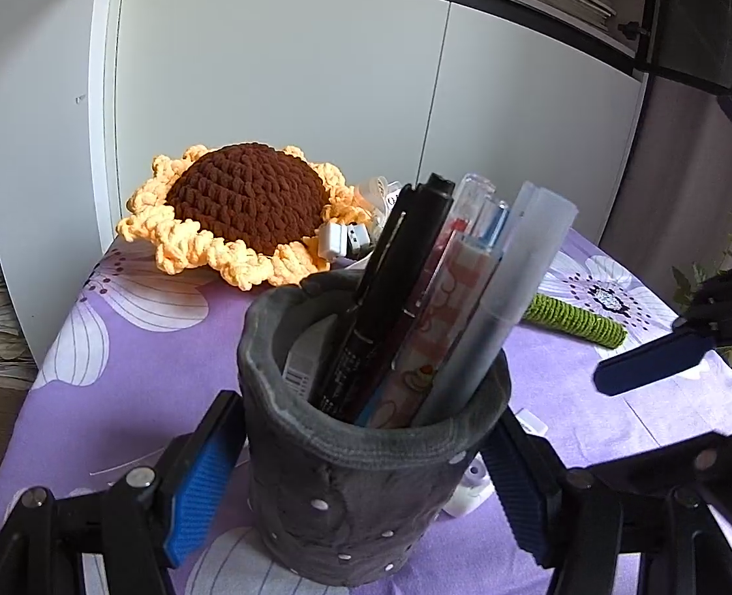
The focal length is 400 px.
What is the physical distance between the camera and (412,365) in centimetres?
9.0

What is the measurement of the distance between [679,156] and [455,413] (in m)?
0.979

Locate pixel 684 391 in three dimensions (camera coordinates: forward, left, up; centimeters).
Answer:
(25.4, -27.1, -8.0)

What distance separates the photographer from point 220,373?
0.213 m

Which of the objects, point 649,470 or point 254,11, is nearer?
point 649,470

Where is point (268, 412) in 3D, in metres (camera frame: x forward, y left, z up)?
(0.076, 0.019, -0.023)

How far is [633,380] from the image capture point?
14.8 centimetres

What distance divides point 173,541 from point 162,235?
0.219 metres

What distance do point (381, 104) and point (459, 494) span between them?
599 mm

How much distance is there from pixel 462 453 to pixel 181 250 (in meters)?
0.221

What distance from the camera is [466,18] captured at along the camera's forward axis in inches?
21.30

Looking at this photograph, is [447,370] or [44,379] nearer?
[447,370]

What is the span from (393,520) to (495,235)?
7.3 cm

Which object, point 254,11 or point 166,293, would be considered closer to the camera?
point 166,293

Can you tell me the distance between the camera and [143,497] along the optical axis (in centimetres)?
6.4

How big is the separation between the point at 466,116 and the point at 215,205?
0.545 m

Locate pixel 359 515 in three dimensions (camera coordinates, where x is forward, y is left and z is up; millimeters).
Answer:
(86, 2, -52)

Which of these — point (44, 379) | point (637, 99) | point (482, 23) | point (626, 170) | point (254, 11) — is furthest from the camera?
point (626, 170)

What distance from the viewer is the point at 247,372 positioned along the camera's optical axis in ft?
0.271

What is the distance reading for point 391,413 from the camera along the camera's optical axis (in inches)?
3.76

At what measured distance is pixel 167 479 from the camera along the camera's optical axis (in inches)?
2.83

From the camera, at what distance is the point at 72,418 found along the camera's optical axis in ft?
0.525

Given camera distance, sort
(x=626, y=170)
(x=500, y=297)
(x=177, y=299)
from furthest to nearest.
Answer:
(x=626, y=170), (x=177, y=299), (x=500, y=297)
